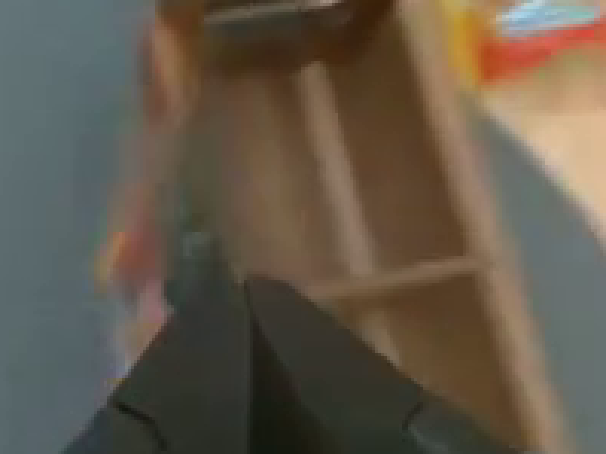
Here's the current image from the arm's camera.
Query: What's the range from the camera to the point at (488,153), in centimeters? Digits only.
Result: 31.8
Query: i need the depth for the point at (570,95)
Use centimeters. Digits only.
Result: 33.1
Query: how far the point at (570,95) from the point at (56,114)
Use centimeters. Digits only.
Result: 16.4
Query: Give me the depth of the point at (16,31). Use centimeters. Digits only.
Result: 29.6
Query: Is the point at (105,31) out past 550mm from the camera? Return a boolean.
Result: false
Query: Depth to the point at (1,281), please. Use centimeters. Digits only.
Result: 27.6
